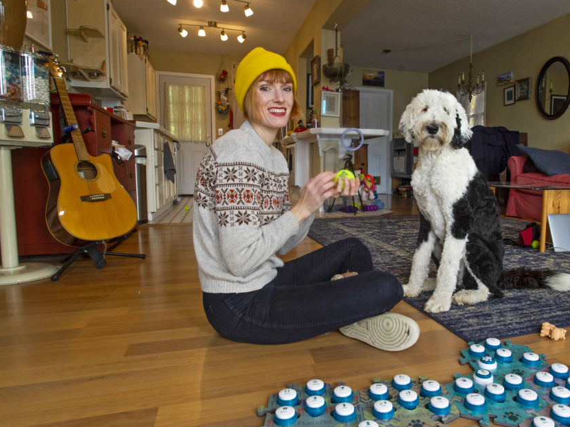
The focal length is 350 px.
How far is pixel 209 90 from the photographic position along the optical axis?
7.10m

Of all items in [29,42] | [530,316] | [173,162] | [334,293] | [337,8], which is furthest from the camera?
[173,162]

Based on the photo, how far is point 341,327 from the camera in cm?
111

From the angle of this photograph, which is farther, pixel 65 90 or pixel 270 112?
pixel 65 90

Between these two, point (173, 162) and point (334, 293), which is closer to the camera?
point (334, 293)

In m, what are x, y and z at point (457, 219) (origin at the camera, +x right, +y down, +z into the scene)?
(0.69, 0.02, 1.39)

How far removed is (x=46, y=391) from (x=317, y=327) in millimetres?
740

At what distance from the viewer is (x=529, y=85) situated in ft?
17.6

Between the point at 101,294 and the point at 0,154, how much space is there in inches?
38.1

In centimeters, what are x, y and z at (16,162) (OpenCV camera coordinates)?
(-163, -31, 215)

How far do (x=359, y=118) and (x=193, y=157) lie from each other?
3549mm

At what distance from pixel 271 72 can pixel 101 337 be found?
1058 millimetres

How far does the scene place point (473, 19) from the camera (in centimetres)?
510

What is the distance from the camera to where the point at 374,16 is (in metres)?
5.13

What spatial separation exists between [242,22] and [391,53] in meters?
2.92

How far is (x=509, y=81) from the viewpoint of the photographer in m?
5.72

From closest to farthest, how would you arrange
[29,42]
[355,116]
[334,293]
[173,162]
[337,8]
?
[334,293]
[29,42]
[337,8]
[173,162]
[355,116]

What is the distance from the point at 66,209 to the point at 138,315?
893mm

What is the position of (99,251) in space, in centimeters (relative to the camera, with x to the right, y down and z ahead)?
(-115, 23, 219)

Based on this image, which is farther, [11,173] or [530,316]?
[11,173]

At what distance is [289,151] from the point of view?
5.85m

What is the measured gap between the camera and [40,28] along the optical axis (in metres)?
2.76

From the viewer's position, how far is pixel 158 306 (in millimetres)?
1517
